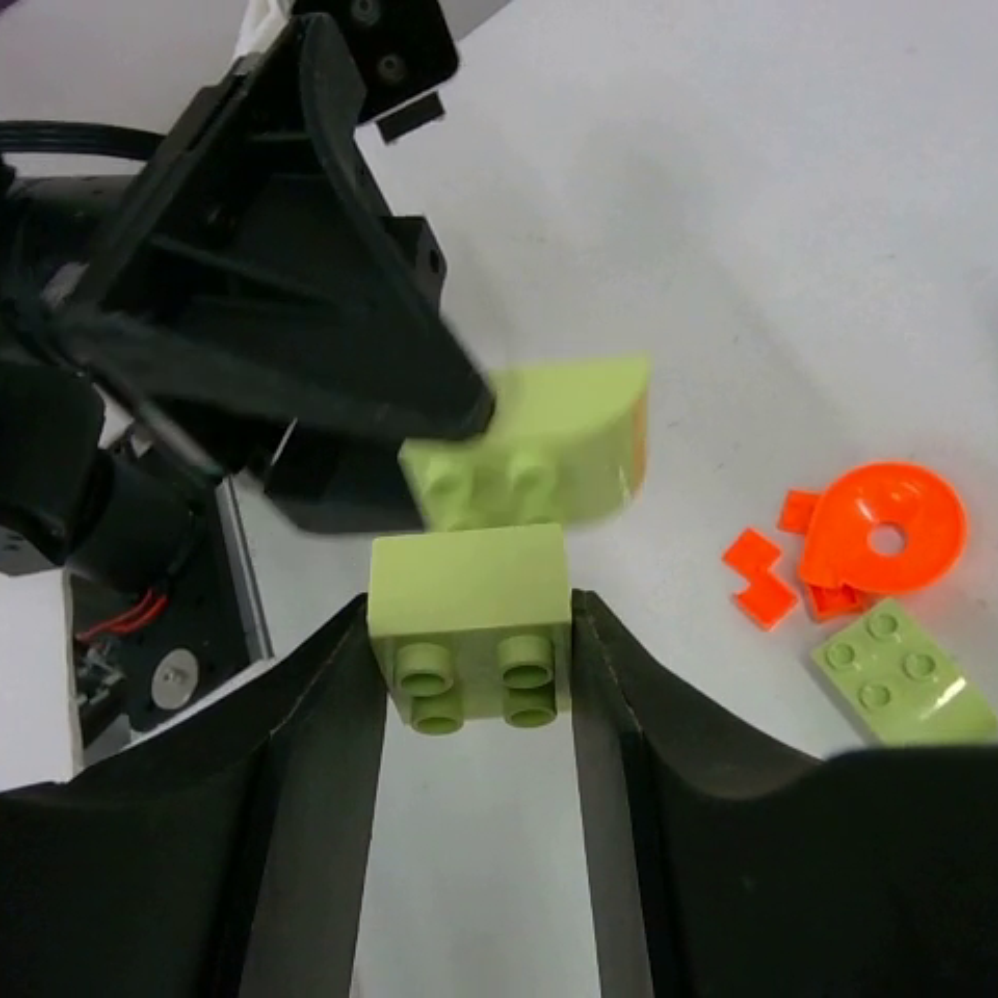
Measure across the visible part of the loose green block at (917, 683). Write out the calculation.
Physical span ≈ 3.4 cm
Edges: (866, 729), (950, 655)
Span in the image = √((950 − 866)² + (729 − 655)²) = 112 px
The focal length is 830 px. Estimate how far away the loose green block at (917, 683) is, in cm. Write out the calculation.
Distance from the camera = focal length × physical span / span in the image = 830 × 3.4 / 112 = 25.2 cm
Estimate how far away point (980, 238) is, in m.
0.317
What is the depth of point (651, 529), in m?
0.330
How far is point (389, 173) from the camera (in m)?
0.509
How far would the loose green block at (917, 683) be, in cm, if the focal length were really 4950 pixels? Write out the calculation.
Distance from the camera = focal length × physical span / span in the image = 4950 × 3.4 / 112 = 150.3 cm
